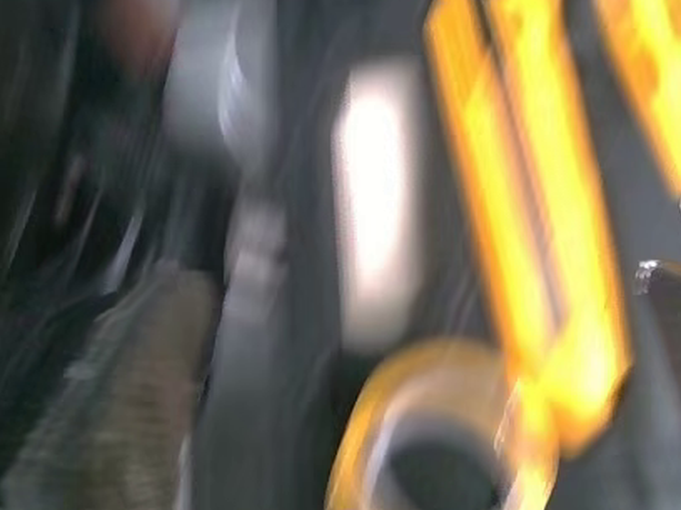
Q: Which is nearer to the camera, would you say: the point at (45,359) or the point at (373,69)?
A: the point at (45,359)
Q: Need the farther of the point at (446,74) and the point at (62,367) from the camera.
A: the point at (446,74)
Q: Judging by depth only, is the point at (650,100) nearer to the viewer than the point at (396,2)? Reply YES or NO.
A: YES
